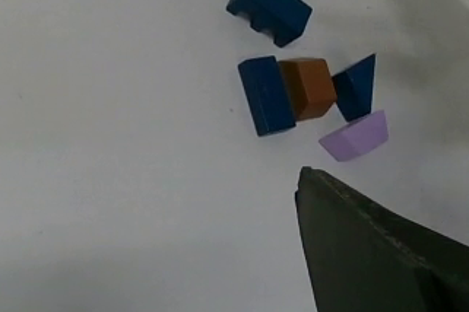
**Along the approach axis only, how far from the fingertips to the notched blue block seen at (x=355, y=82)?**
Measured along the approach axis, the fingertips are short of the notched blue block seen at (x=355, y=82) by 23.4 cm.

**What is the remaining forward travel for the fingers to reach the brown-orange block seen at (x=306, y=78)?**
The forward distance from the fingertips along the gripper's axis to the brown-orange block seen at (x=306, y=78) is 22.6 cm.

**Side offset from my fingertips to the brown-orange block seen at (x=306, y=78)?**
To line the gripper up with the brown-orange block seen at (x=306, y=78), it needs to move 11.7 cm to the right.

